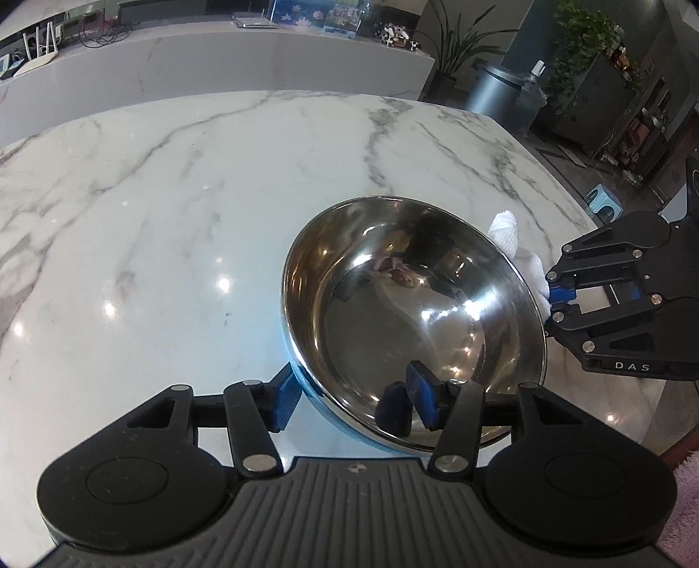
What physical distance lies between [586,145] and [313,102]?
129.96 inches

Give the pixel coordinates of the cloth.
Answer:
[509,234]

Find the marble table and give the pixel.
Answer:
[175,219]

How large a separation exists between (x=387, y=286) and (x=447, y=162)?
258 millimetres

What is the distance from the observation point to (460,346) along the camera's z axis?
0.575 ft

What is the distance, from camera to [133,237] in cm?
18.9

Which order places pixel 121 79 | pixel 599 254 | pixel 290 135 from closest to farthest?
1. pixel 599 254
2. pixel 290 135
3. pixel 121 79

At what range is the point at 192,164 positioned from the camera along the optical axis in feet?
0.805

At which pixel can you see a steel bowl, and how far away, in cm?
(415,315), 18.6 cm

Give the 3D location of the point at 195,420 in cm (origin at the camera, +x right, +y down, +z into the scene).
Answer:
(-4.5, 3.7, 7.9)

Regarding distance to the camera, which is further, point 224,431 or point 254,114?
point 254,114

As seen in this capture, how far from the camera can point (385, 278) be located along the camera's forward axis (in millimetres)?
185

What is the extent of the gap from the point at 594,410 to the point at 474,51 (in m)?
1.776

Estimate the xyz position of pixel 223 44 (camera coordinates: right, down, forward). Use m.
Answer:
(-0.494, -0.925, 0.888)

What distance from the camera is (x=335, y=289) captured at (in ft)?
0.552

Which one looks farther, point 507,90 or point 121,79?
point 507,90

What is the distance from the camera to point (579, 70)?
1.544 m

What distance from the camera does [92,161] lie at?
0.708ft

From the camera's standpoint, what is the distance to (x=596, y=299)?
31.4cm

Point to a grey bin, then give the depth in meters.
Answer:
(503, 94), 1.399 meters

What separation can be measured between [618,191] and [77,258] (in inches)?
147.93
